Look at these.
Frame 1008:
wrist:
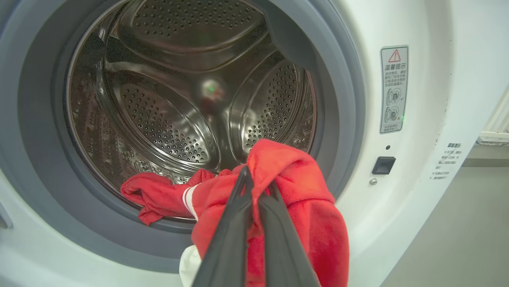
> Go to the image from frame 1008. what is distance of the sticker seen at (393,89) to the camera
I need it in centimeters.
17.7 cm
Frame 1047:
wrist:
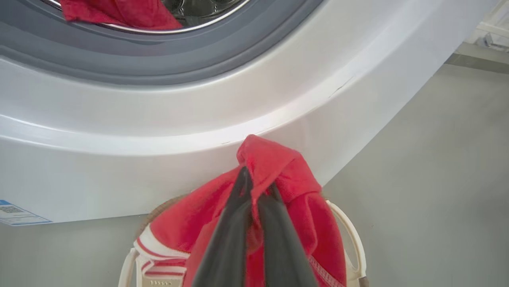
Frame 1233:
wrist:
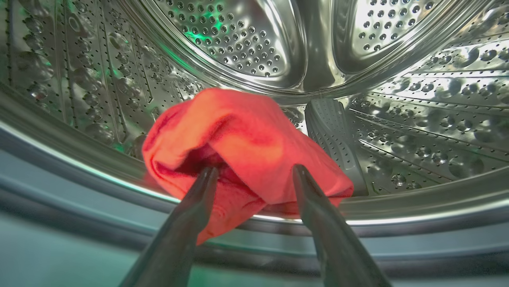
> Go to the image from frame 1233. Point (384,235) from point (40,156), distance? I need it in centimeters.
20.2 cm
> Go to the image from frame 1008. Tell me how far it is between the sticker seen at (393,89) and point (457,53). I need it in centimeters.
5.3 cm
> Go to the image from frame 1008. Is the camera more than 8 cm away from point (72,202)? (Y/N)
Y
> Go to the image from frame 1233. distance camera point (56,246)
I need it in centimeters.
9.4 cm
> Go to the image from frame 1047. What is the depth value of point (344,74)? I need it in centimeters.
19.3 cm
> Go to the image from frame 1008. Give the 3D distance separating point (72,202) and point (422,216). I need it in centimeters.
41.6 cm
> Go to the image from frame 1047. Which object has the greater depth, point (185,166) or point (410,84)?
point (185,166)
